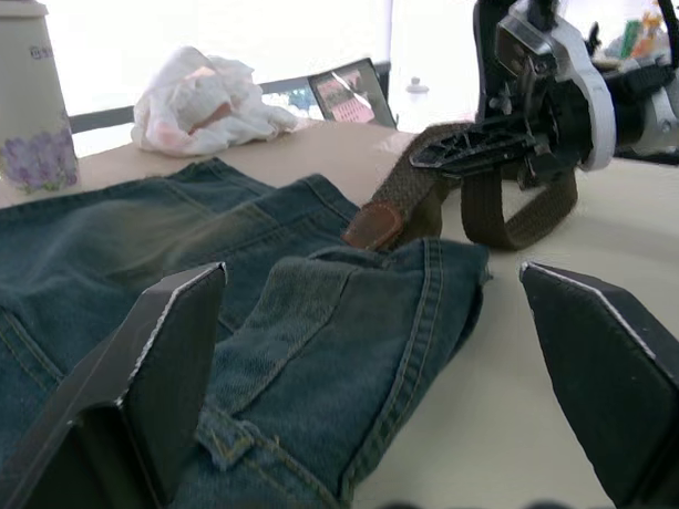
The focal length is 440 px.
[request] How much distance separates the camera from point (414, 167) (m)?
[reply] about 0.295 m
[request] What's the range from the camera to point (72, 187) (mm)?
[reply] about 437 mm
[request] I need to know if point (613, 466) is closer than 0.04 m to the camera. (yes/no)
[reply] no
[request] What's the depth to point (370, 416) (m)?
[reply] about 0.176 m
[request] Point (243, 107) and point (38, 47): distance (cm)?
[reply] about 26.6 cm
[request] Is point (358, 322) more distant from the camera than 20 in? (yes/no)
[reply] no
